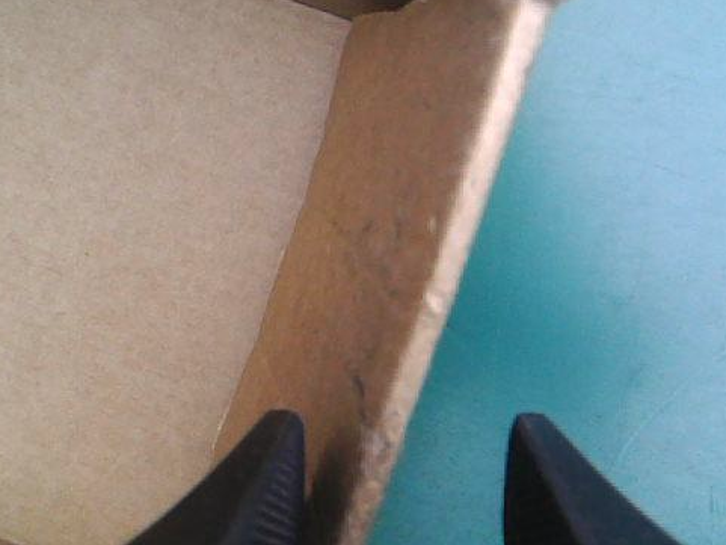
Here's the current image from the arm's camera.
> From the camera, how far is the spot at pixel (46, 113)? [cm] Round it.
about 21 cm
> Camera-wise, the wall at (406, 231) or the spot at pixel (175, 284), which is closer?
the wall at (406, 231)
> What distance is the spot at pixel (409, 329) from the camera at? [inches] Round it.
about 4 in
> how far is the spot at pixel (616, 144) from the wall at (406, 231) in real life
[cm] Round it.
about 10 cm
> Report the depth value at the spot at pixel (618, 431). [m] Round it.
about 0.19 m
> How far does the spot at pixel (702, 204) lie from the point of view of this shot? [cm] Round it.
about 18 cm
